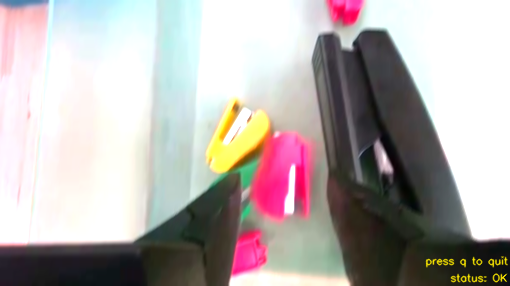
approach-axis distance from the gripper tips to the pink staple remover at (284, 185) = 1.6 centimeters
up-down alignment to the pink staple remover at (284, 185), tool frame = down by 1.2 centimeters
